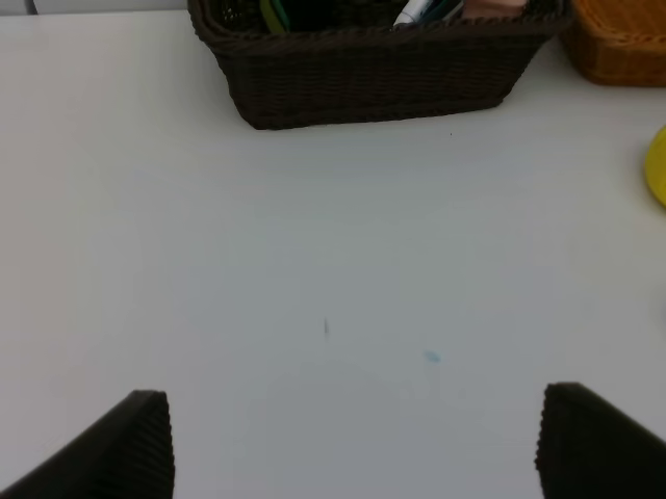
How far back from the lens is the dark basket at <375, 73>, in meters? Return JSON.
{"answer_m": 0.502}
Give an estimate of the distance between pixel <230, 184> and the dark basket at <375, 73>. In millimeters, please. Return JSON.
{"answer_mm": 145}
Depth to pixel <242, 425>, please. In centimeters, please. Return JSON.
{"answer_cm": 37.9}
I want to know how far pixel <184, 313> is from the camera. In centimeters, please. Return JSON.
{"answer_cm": 42.6}
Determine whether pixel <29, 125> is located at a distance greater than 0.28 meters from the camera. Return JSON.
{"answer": true}
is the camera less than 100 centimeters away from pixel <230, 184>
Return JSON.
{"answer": true}
